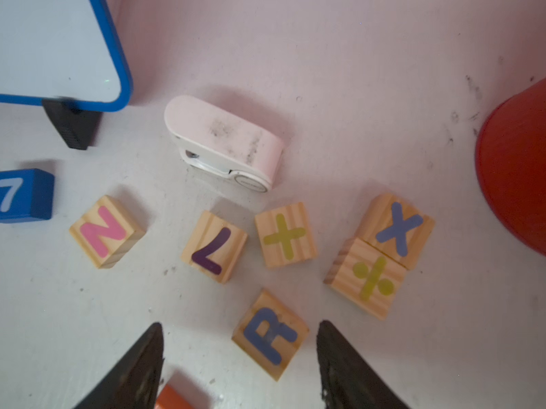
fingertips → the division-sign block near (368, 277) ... 7.5 centimetres.
